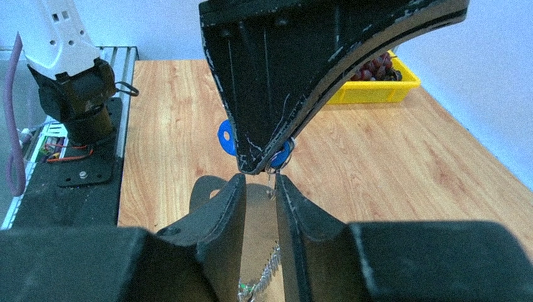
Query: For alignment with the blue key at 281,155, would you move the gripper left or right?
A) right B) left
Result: A
